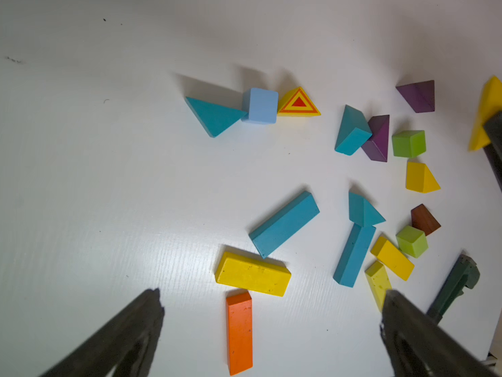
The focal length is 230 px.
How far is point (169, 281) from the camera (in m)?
0.241
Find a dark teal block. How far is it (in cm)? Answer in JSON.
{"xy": [300, 210], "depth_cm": 27.5}
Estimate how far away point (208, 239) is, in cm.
25.1
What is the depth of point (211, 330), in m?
0.268
